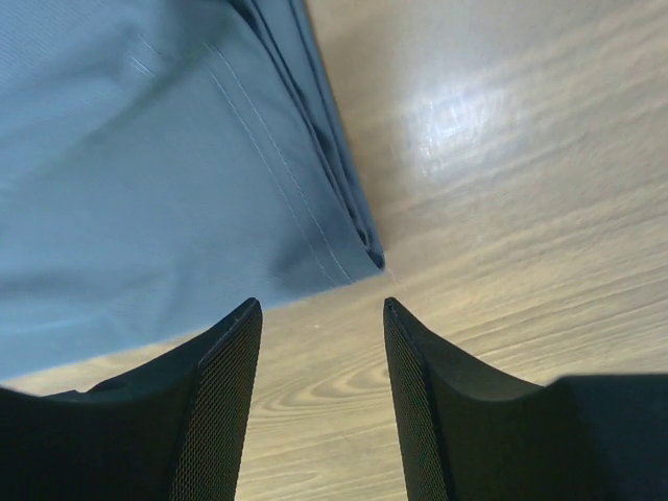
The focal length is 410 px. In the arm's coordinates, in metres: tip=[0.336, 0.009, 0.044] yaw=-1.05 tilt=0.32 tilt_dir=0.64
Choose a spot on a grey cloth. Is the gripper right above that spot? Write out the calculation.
Grey cloth: pixel (180, 183)
Going straight down, the gripper lands at: (325, 258)
Gap right in the image ≈ -0.055 m
Gap up in the image ≈ 0.035 m
Image right, in the arm's axes = (cos(yaw), sin(yaw)) = (cos(-1.05), sin(-1.05)) = (0.498, -0.867)
Image up, in the arm's axes = (-sin(yaw), cos(yaw)) = (0.867, 0.498)
Move = gap right × image right + gap up × image up = -0.055 × (0.498, -0.867) + 0.035 × (0.867, 0.498) = (0.003, 0.065) m
New position = tip + move = (0.336, 0.009) + (0.003, 0.065) = (0.339, 0.074) m
Length of the move = √(0.003² + 0.065²) = 0.065 m
Lined up (within 0.02 m)? 0.065 ≥ 0.02, so no
